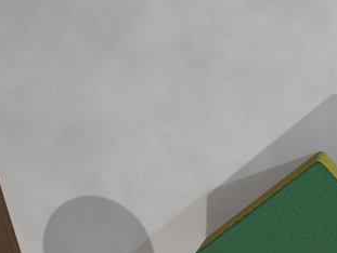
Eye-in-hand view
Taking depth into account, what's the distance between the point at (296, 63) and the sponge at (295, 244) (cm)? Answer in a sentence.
Taking depth into account, the point at (296, 63) and the sponge at (295, 244) are 12.5 centimetres apart.

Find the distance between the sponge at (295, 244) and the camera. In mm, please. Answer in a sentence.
In this image, the depth of the sponge at (295, 244) is roughly 389 millimetres.

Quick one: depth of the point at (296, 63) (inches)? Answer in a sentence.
The camera is separated from the point at (296, 63) by 16.2 inches.

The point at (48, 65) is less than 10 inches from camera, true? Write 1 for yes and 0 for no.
0

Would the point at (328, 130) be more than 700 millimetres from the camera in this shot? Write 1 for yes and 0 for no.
0

